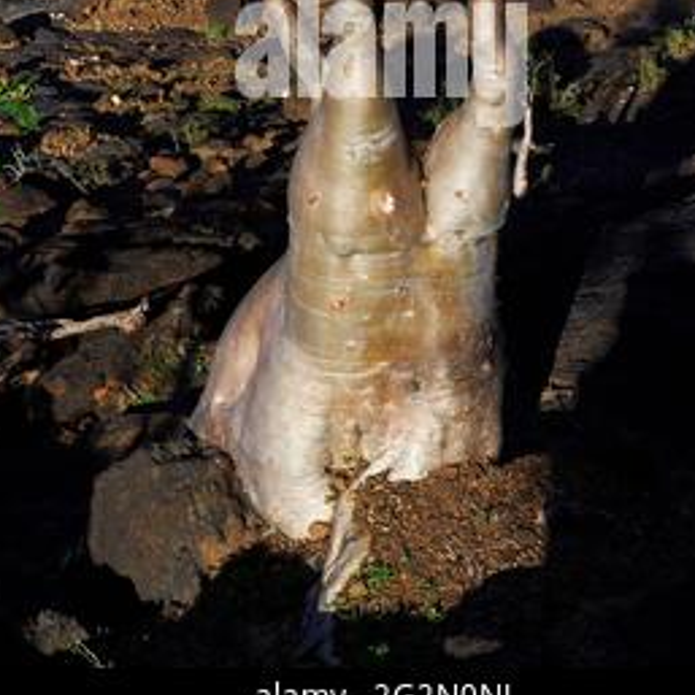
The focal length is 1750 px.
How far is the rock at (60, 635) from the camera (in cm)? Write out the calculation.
Edge pixels: (24, 633), (88, 633)
True span ≈ 31.7 cm
Apparent span = 88 − 24 = 64 px
Distance = focal length × true span ÷ apparent span = 1750 × 31.7 ÷ 64 = 866.8 cm
